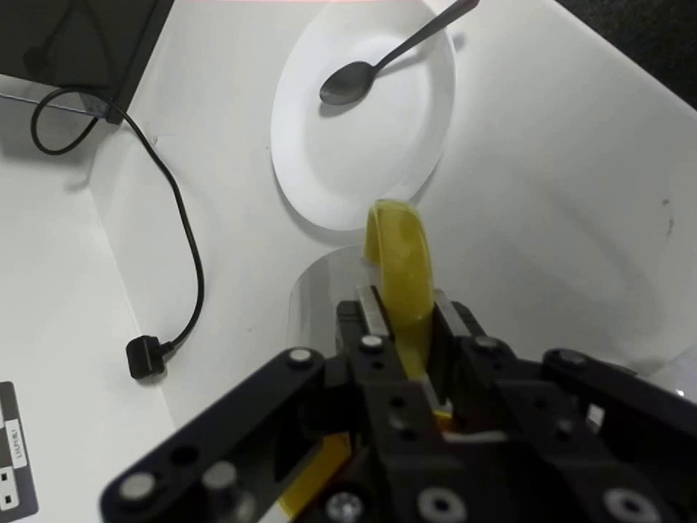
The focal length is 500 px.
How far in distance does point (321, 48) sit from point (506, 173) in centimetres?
19.8

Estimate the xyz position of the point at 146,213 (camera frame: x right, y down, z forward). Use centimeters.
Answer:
(-27.0, -6.4, 64.0)

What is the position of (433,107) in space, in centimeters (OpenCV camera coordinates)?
(6.0, -11.1, 36.3)

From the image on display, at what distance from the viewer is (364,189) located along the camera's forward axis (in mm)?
403

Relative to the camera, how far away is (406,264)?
15.6 cm

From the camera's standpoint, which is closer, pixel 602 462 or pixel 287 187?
pixel 602 462

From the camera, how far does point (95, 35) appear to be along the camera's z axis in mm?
577

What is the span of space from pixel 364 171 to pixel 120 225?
44.9cm

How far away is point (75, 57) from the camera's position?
0.582 metres

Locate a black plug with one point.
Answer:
(144, 358)

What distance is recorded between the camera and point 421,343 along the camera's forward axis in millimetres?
156

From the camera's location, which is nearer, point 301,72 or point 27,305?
point 301,72

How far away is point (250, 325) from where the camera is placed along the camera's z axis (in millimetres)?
500

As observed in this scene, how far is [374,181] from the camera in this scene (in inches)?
15.61

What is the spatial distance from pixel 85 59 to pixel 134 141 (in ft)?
0.381

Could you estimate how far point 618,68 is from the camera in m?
0.295

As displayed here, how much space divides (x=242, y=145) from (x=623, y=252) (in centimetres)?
36.0

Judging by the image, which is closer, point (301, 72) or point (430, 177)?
point (430, 177)
